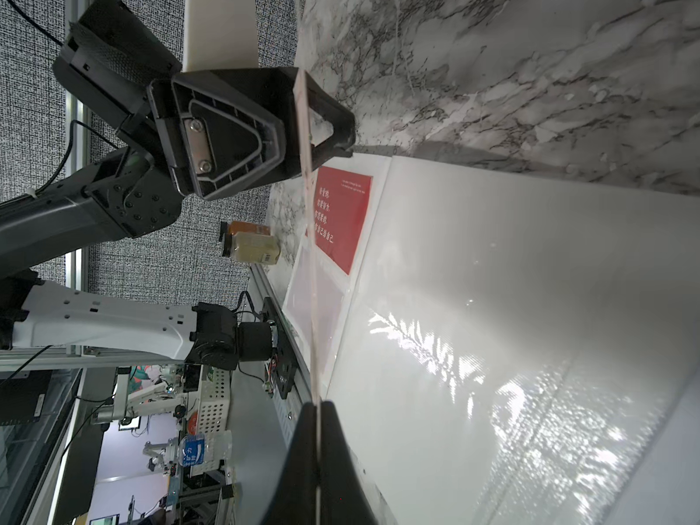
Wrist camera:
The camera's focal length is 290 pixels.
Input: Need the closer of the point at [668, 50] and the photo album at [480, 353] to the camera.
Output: point at [668, 50]
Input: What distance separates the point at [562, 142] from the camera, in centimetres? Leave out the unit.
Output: 16.6
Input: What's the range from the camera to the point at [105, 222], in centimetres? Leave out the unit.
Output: 24.3
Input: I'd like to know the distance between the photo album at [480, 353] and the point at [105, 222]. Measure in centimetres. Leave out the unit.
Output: 31.5
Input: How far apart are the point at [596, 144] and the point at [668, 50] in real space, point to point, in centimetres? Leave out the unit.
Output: 3.7
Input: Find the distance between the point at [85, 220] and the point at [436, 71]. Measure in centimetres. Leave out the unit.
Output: 33.2
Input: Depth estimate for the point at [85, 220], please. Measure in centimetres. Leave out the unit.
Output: 24.0
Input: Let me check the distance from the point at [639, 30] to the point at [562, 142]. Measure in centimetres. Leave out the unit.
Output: 4.8
